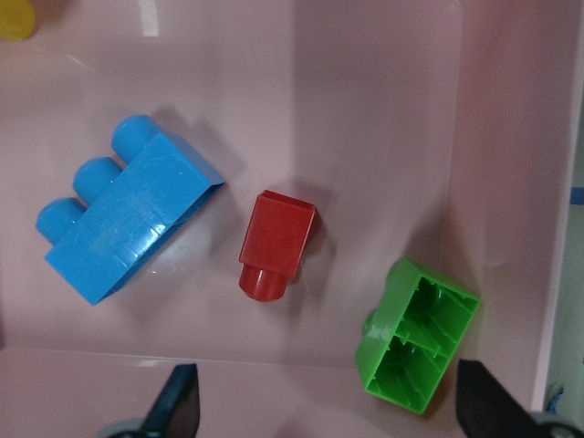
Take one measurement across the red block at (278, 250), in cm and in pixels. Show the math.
Real size ≈ 3.0 cm
Edge pixels: (244, 239), (300, 257)
Size in pixels = √((300 - 244)² + (257 - 239)²) = 59 px
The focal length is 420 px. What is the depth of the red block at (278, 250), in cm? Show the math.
Distance = focal length · real size / size in pixels = 420 · 3.0 / 59 = 21.4 cm
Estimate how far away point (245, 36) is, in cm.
23.8
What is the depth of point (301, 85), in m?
0.241
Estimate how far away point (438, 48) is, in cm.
23.6
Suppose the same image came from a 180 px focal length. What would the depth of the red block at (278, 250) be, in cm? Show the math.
Distance = focal length · real size / size in pixels = 180 · 3.0 / 59 = 9.2 cm
